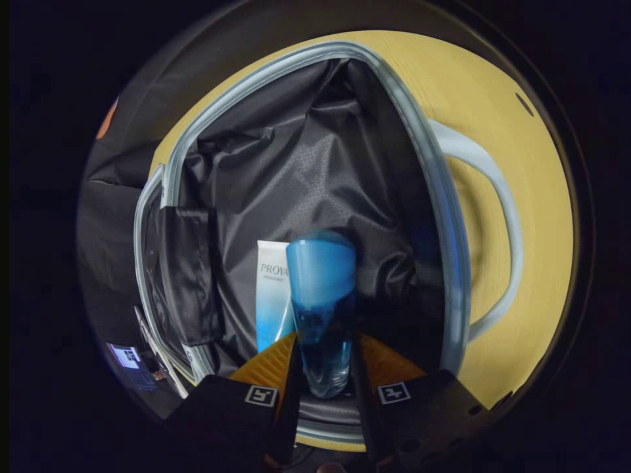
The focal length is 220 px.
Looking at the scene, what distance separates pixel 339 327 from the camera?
0.114 metres

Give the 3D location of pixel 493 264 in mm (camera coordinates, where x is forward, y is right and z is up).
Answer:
(134, 160, -28)

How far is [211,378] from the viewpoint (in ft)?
0.214

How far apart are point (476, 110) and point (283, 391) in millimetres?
308

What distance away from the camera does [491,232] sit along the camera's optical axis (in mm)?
135

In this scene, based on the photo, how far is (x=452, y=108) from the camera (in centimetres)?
14.1

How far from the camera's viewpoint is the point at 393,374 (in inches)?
3.01

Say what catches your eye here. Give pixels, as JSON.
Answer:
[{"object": "suitcase", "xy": [453, 249]}, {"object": "clear blue bottle", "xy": [321, 295]}, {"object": "handle", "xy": [514, 223]}]

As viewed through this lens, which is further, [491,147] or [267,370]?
[491,147]

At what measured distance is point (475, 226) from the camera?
0.467 feet

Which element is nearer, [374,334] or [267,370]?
[267,370]

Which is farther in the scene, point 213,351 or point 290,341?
point 213,351

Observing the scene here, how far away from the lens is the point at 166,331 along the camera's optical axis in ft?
0.971

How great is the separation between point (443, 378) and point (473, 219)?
150 mm

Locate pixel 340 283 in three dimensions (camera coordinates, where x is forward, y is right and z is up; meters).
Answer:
(0.112, 0.014, -0.030)

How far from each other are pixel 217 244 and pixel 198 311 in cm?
9.5

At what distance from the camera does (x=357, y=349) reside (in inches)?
4.21

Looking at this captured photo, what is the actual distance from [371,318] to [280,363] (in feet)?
0.264
